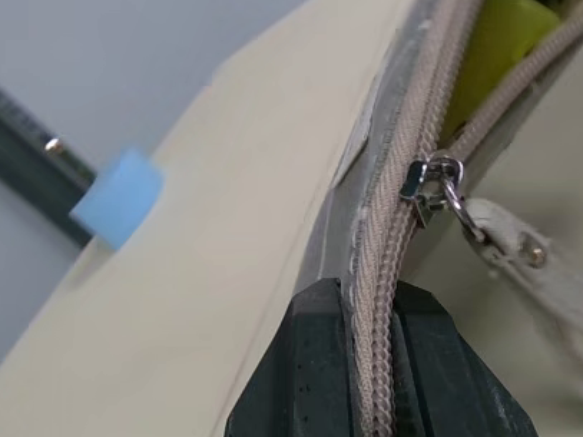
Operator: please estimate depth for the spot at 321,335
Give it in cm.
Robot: 7.1 cm
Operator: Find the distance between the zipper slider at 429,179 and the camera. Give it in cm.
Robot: 8.3 cm
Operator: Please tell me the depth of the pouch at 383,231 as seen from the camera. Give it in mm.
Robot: 80 mm
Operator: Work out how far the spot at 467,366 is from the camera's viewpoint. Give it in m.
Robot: 0.068 m
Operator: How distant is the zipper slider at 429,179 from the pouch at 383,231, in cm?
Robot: 1.1 cm
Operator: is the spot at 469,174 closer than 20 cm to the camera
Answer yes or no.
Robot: Yes
